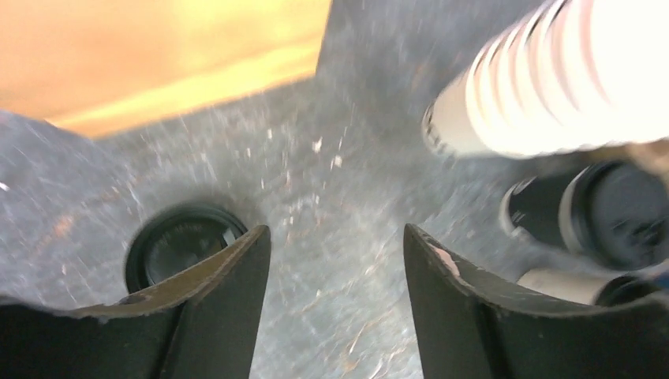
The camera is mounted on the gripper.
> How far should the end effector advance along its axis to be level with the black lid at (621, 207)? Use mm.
approximately 68 millimeters
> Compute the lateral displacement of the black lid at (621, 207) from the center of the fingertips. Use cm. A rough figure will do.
21 centimeters to the right
